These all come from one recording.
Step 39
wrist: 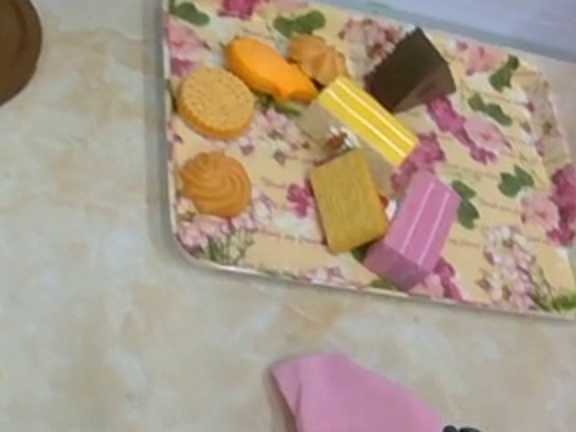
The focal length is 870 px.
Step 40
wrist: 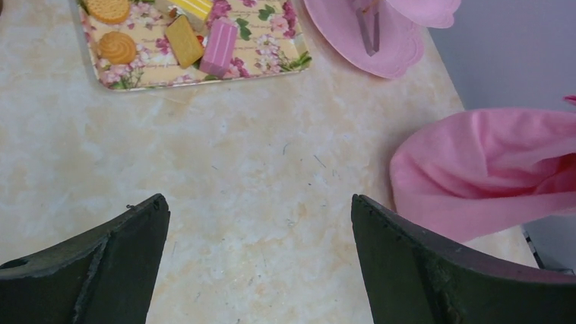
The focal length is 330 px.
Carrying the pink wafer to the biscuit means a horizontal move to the left in the frame.
